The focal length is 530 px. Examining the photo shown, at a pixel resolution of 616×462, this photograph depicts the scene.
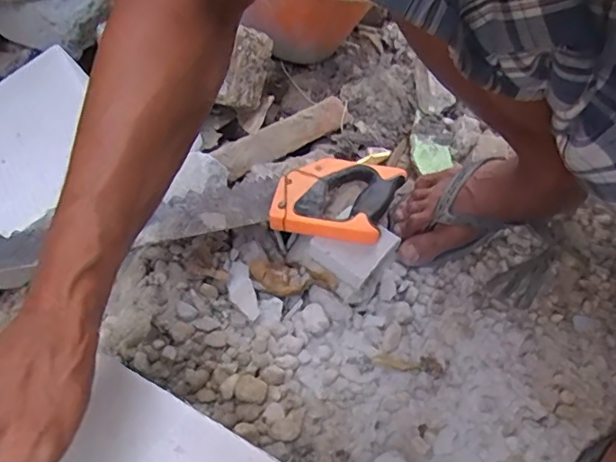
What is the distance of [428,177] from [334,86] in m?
0.247

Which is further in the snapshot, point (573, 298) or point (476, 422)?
point (573, 298)

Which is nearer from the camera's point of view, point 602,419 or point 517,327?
point 602,419

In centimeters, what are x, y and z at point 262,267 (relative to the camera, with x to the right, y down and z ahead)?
(-5.1, 4.0, 59.0)

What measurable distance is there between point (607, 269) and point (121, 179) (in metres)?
0.548

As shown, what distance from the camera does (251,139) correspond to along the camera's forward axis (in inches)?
27.42

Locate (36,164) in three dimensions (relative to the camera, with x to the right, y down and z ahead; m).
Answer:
(-0.290, -0.070, 0.575)

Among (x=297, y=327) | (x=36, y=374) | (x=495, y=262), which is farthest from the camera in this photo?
(x=495, y=262)

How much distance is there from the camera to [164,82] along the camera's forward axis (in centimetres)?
34.9

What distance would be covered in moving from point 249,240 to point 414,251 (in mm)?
190

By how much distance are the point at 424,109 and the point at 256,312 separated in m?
0.402

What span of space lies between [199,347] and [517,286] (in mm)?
355

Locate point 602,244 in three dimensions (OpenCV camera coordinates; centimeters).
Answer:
(35.3, 1.6, 63.6)

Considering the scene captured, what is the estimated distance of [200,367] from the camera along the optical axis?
20.88 inches

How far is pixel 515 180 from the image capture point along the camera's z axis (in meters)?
0.587

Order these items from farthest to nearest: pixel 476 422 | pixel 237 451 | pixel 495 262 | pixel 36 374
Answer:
pixel 495 262 → pixel 476 422 → pixel 237 451 → pixel 36 374

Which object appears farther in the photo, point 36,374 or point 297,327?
point 297,327

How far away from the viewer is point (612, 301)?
1.939 ft

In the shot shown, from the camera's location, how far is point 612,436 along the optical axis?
1.660 ft

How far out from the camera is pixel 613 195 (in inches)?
18.32

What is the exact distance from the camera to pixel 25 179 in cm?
56.4

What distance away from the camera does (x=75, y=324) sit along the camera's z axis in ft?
0.941

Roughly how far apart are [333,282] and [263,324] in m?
0.088
